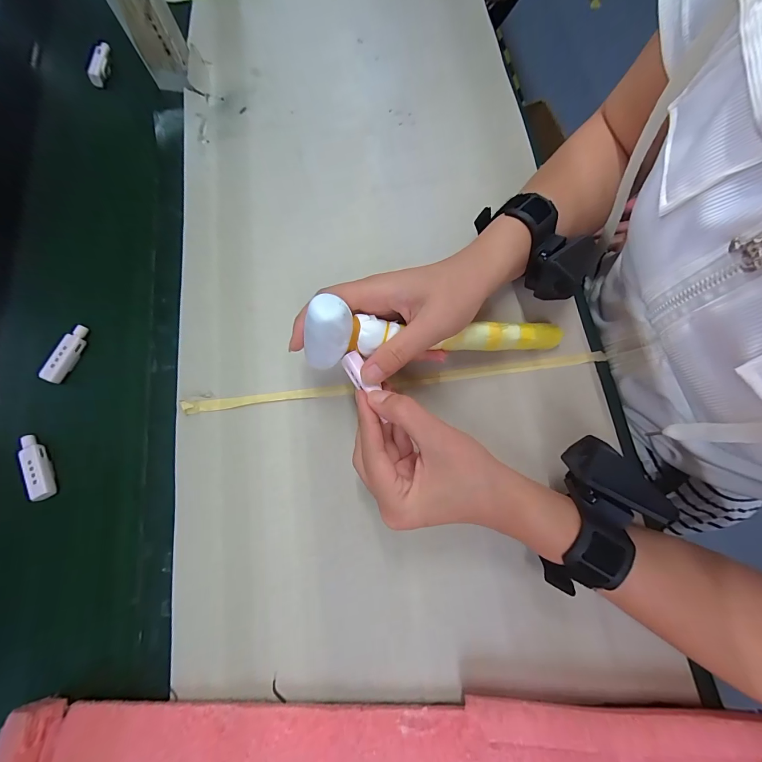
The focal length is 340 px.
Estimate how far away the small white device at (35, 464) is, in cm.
29.4
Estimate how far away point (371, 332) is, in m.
0.25
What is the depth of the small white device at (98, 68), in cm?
42.2
